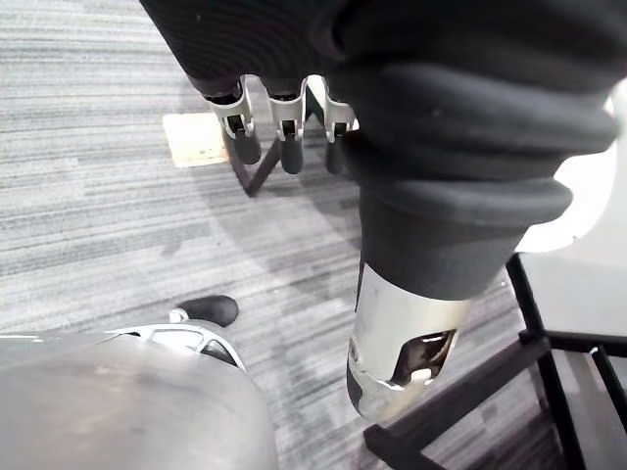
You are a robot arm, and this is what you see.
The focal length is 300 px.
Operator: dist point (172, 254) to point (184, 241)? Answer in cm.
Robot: 3.3
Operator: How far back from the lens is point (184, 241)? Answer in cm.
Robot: 59.0
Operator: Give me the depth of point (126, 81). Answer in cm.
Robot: 60.0
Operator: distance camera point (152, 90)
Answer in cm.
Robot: 61.4
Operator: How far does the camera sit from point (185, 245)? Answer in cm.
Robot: 59.0
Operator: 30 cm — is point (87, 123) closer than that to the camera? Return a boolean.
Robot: False
